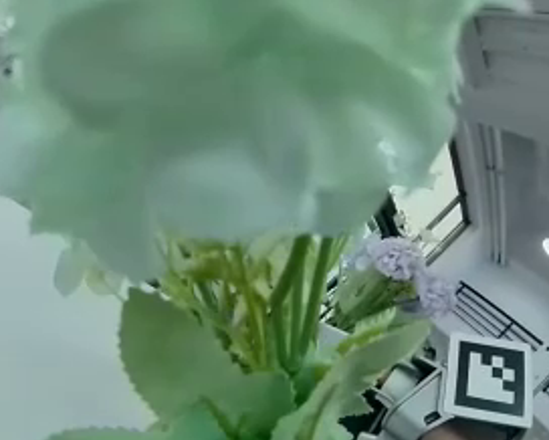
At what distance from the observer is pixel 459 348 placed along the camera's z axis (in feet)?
0.651

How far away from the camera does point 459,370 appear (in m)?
0.185

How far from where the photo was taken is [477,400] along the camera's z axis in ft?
0.545

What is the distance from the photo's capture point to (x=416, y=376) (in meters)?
0.204

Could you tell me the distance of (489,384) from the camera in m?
0.173

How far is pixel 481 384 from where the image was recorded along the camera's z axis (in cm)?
17.4

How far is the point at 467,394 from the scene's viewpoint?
0.171m
